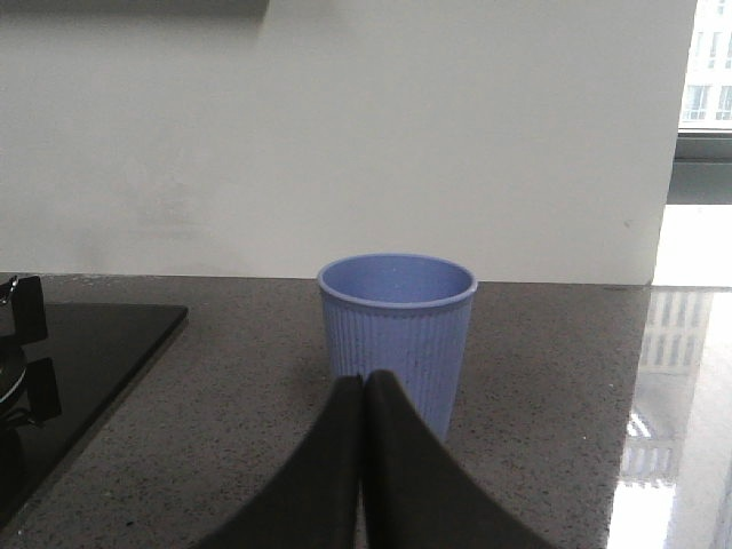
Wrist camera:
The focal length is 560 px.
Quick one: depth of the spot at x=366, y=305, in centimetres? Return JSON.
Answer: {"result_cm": 25.5}
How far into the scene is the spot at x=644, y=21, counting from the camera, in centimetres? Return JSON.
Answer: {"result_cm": 51.5}
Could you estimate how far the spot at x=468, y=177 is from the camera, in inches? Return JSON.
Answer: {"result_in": 22.4}
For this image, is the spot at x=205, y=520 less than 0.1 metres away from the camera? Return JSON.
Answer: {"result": false}
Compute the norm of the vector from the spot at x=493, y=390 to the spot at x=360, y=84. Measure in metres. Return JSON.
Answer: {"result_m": 0.315}
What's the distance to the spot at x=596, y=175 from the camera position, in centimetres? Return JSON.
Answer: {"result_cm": 56.3}
